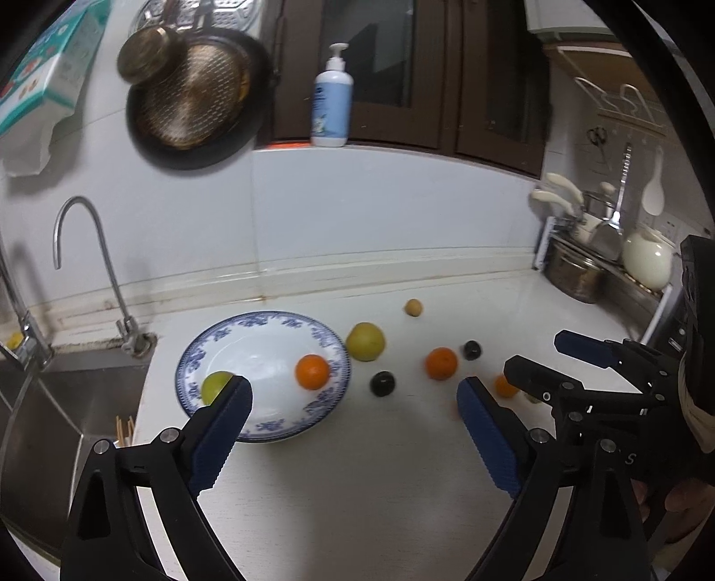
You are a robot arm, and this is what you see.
Note to self: check how much farther the spot at pixel (414, 490) is from the camera than the spot at pixel (221, 432). I need it in centimeters. Format: JSON
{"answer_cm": 12.3}
Roughly how far is the spot at pixel (285, 444) from the spot at pixel (221, 432) in the actual scene, in centimeters? Format: JSON
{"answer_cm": 18.4}
Quick one: depth of the spot at pixel (479, 478), in centimeters? Format: JSON
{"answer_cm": 20.7}
